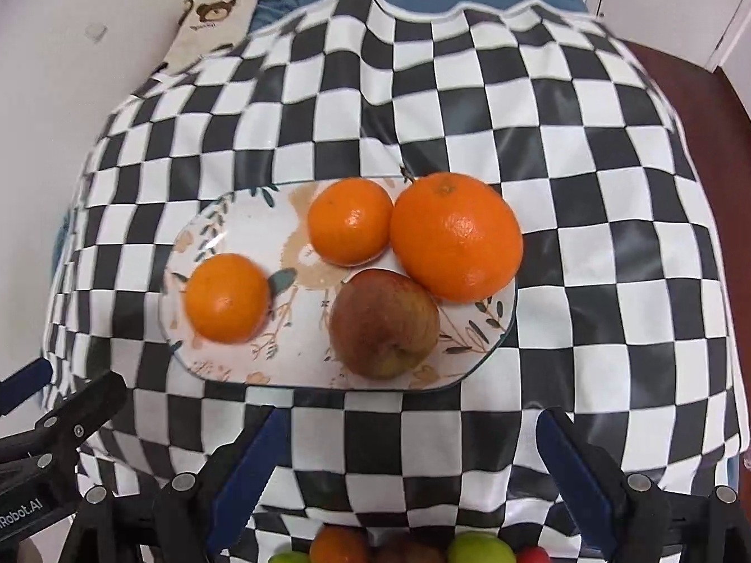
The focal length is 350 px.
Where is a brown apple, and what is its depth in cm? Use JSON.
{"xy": [384, 324], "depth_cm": 19.0}
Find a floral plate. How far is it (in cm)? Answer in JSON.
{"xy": [233, 226], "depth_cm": 26.2}
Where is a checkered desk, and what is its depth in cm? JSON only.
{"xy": [609, 204], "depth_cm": 21.3}
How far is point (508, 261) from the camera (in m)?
0.20
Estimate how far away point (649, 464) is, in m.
0.17
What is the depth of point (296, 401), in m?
0.23
